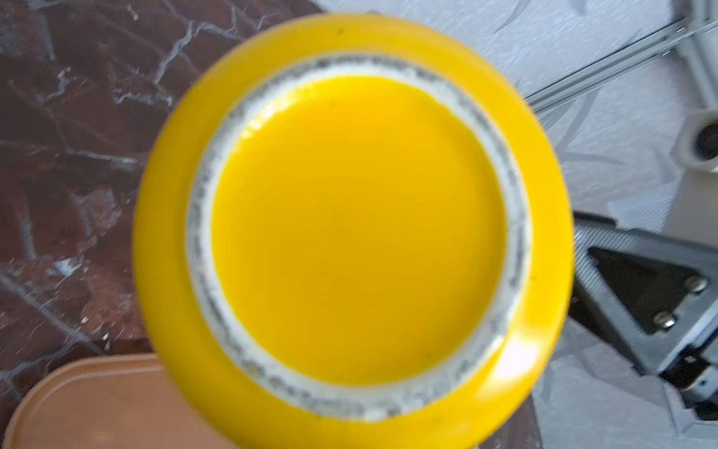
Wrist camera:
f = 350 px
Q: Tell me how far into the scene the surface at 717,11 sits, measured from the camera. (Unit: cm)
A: 63.0 cm.
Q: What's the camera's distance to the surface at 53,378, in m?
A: 0.178 m.
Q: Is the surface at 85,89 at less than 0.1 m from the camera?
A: No.
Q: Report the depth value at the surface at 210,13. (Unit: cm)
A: 34.2 cm.
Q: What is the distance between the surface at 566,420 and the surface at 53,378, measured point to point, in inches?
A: 32.7 in.
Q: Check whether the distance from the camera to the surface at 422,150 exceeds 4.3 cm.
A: Yes.
